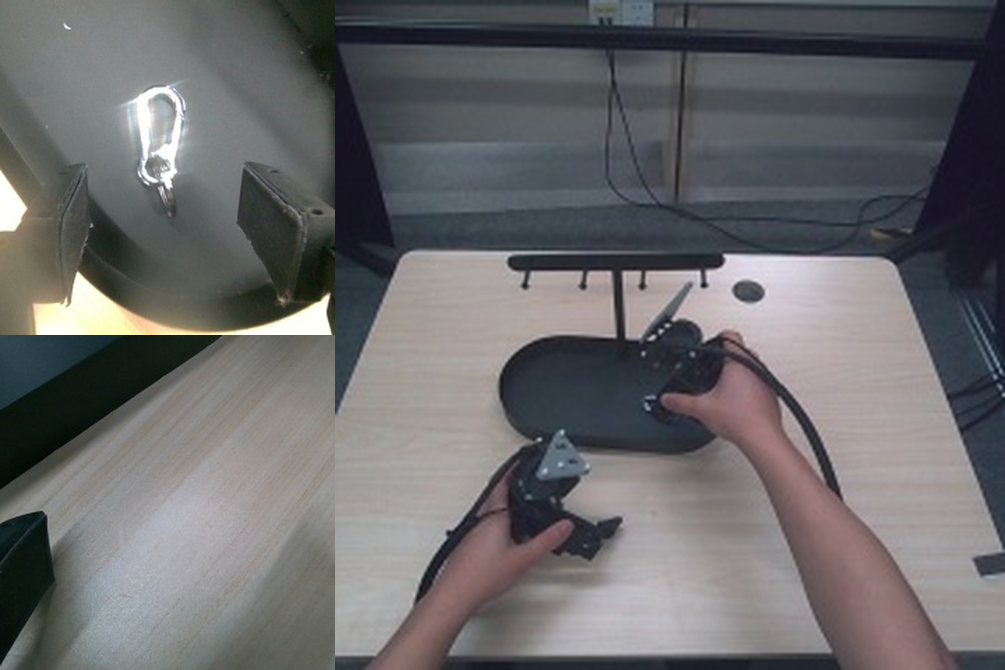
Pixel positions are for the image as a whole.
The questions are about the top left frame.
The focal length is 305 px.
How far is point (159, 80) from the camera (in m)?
0.151
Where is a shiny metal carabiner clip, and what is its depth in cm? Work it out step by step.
Position in the image: (161, 143)
Edges: (159, 87), (159, 197)
Size in the image = 197 − 87 = 110 px
Actual size ≈ 5.5 cm
Distance from the camera = focal length × actual size / size in the image = 305 × 5.5 / 110 = 15.2 cm
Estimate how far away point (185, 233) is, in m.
0.150
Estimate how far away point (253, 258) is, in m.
0.150
